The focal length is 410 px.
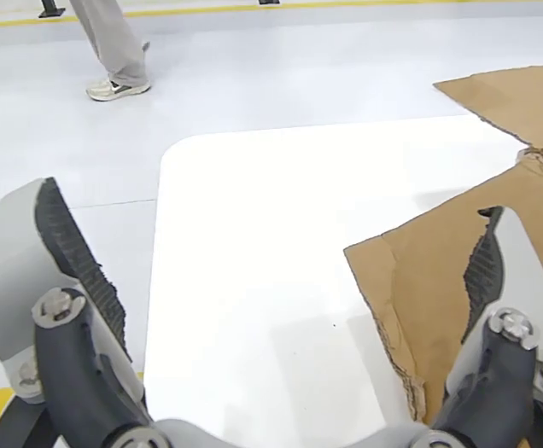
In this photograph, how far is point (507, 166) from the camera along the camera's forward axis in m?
0.47

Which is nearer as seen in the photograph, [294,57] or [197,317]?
[197,317]

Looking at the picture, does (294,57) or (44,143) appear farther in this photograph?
(294,57)

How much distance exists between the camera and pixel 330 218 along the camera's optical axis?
410 millimetres

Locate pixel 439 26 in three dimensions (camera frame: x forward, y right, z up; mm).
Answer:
(2386, 1036, 1214)

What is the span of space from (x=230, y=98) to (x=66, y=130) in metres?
0.71

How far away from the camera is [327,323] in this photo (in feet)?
1.09

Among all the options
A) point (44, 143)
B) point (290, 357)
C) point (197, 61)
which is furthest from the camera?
point (197, 61)

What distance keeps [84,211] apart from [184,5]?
6.002 feet

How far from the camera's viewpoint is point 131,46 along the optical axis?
1704 millimetres

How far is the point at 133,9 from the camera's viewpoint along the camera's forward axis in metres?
2.54

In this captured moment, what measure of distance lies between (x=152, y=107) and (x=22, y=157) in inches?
21.74

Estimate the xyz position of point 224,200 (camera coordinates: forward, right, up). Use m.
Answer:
(0.425, -0.049, 0.024)

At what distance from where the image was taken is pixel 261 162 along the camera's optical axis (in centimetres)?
46.8

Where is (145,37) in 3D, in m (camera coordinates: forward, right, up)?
(2.263, -0.720, 1.059)

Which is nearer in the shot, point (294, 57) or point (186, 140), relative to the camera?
point (186, 140)

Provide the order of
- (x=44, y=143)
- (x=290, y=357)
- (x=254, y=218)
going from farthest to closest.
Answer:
(x=44, y=143)
(x=254, y=218)
(x=290, y=357)

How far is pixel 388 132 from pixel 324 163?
0.354 ft

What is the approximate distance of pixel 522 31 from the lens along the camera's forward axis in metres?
2.35

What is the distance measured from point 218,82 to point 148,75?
35.5 cm

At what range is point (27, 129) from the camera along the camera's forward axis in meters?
1.71

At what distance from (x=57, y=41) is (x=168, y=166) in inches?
91.07

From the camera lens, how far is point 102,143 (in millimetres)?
1636
